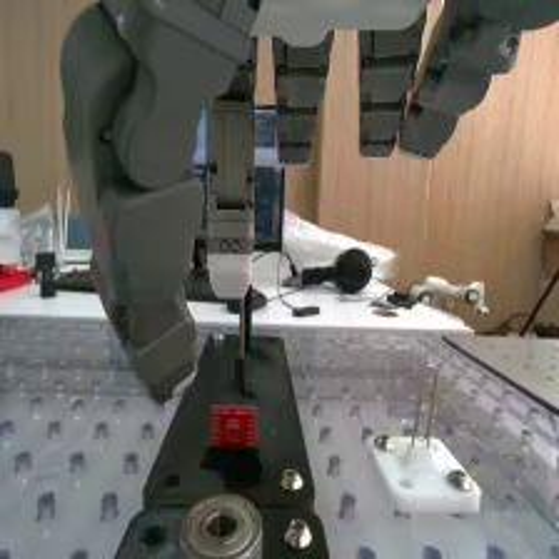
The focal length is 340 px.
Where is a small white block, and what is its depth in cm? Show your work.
Pixel: (415, 477)
Opposite edges: (424, 442), (424, 512)
Apparent size = 512 - 442 = 70 px
Physical size ≈ 3.1 cm
Distance = focal length * physical size / apparent size = 340 * 3.1 / 70 = 15.1 cm
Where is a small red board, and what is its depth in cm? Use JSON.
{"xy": [230, 425], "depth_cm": 15.0}
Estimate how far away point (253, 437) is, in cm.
15.2
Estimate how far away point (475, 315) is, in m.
2.79
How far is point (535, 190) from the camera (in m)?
2.76
